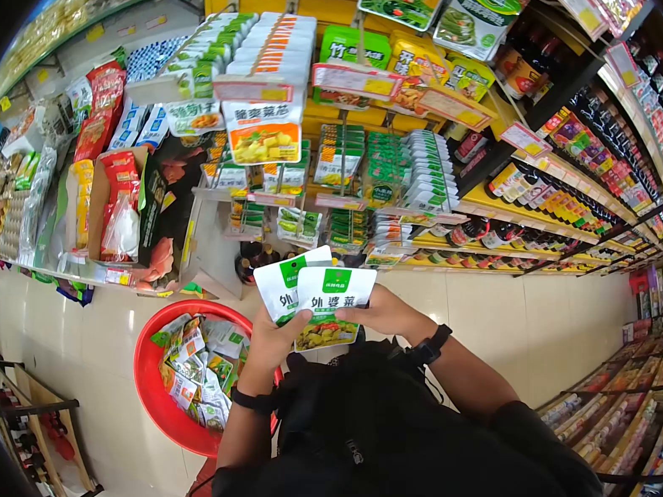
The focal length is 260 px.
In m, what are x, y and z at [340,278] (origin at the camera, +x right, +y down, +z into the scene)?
(0.012, 0.043, 0.369)

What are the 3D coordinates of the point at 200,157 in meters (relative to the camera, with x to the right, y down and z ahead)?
(-0.370, -0.254, 0.632)

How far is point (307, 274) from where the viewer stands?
353mm

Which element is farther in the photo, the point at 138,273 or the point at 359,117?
the point at 359,117

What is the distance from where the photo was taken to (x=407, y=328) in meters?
0.37

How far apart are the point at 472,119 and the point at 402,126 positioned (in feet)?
1.48

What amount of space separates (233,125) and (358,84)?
19.6cm

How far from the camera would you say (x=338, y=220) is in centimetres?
80.9

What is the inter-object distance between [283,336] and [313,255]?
12.4cm

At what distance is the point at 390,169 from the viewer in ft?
1.94

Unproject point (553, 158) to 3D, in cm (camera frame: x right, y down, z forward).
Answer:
(55.8, -23.2, 44.7)

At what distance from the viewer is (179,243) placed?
535 mm

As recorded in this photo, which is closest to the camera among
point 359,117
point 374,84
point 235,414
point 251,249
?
point 374,84

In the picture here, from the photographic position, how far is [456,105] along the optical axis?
25.0 cm

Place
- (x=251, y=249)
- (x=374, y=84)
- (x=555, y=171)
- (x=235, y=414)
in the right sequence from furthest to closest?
(x=251, y=249)
(x=555, y=171)
(x=235, y=414)
(x=374, y=84)

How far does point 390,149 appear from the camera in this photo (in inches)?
24.07

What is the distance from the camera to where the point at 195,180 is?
599 mm

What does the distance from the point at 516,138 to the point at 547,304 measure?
2289mm

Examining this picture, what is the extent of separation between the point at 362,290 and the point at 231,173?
0.40 metres

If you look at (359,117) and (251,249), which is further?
(251,249)

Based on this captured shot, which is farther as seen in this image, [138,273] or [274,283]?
[138,273]

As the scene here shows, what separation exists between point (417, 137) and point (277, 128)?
44.7 centimetres

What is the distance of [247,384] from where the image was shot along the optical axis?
13.23 inches
